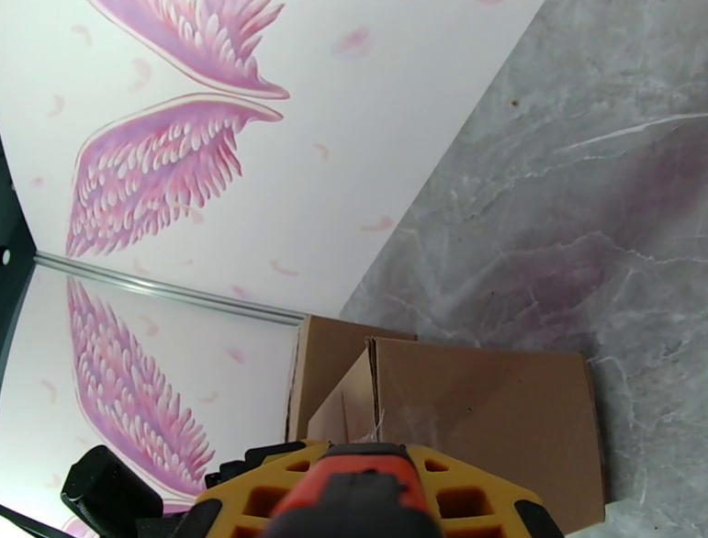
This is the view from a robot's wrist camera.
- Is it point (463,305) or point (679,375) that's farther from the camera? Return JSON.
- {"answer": "point (463,305)"}
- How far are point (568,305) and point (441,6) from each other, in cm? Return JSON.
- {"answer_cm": 38.9}
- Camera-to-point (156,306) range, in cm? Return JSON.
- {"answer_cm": 94.3}
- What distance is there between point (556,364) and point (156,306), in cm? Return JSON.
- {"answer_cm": 97.8}
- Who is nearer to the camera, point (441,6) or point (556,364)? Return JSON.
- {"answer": "point (556,364)"}
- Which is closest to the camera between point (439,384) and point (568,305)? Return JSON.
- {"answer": "point (439,384)"}
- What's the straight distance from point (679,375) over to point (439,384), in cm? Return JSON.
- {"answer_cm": 16.4}
